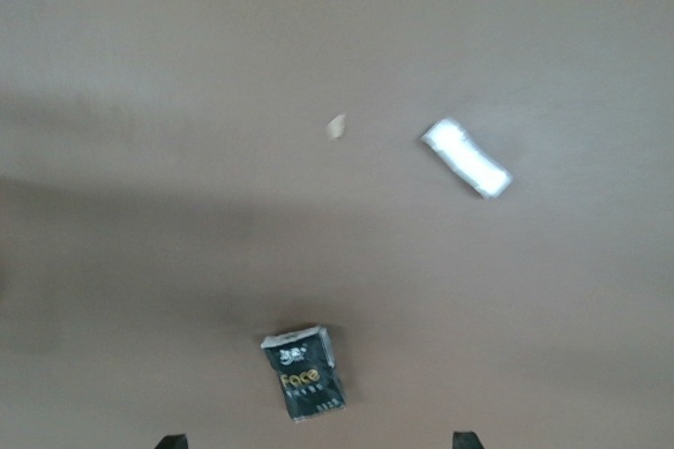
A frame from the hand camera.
Since the white paper scrap at (465, 158) won't move, the packet at (305, 374) must go to the right in the image to meet it.
In image terms, the vertical direction the white paper scrap at (465, 158) must move to reach the packet at (305, 374) is down.
